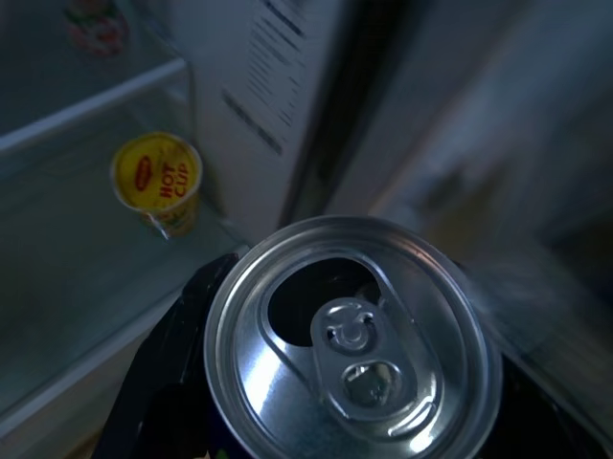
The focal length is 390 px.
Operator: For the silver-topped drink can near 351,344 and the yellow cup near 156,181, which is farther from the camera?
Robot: yellow cup
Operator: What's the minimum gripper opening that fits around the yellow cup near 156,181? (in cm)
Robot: 9.8
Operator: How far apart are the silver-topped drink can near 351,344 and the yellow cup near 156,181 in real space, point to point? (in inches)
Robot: 15.7
